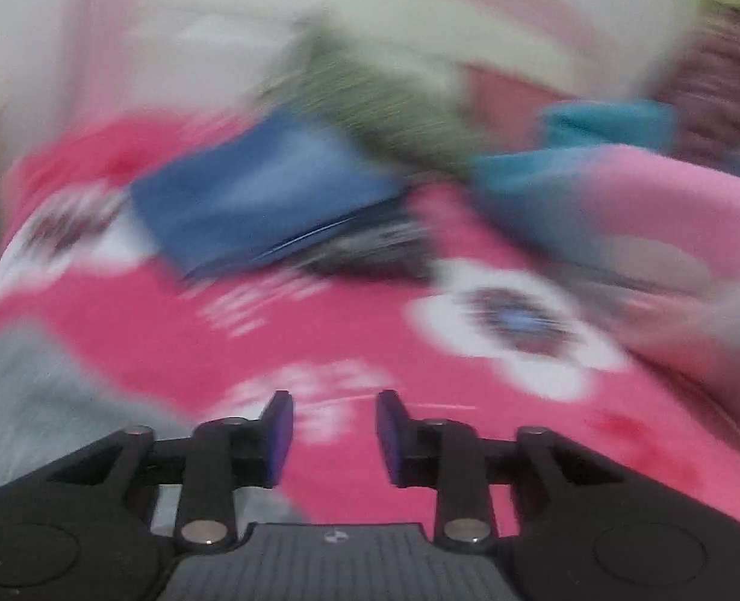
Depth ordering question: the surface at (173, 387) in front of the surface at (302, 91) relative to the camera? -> yes
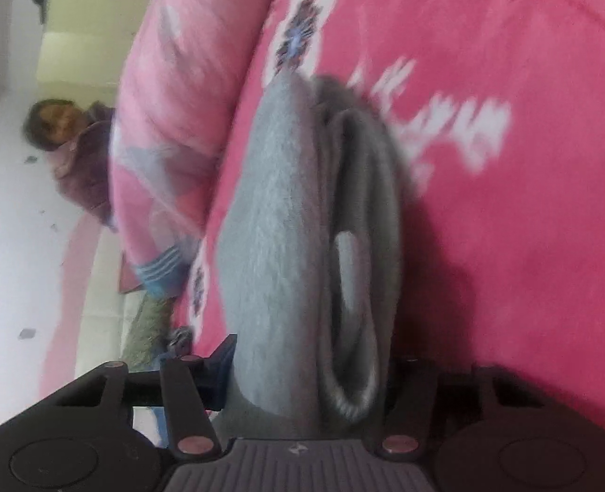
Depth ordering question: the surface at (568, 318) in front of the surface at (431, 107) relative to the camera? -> yes
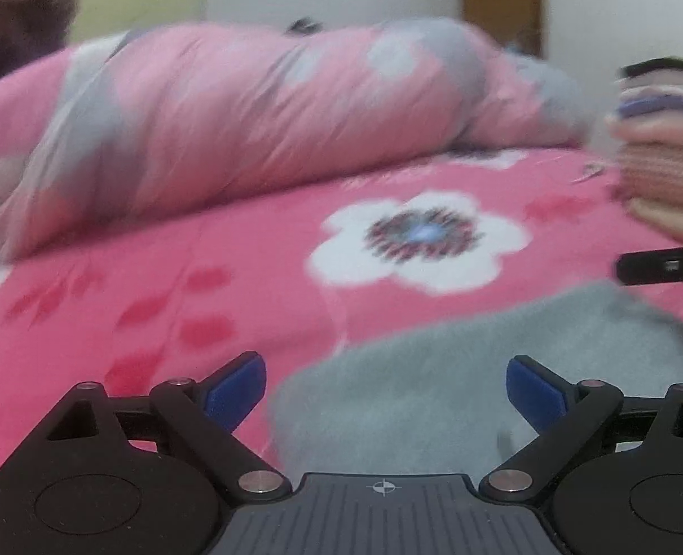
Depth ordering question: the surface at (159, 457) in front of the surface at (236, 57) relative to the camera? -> yes
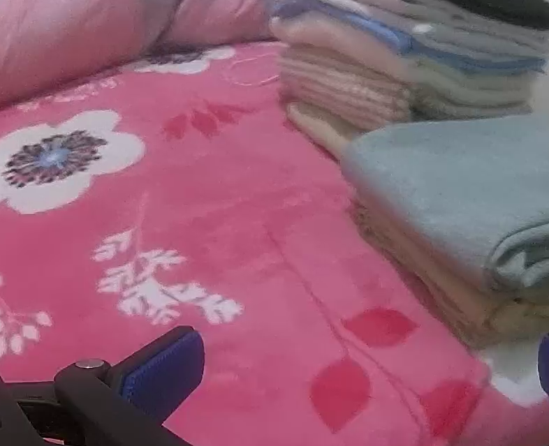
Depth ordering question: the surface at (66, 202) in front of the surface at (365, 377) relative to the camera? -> no
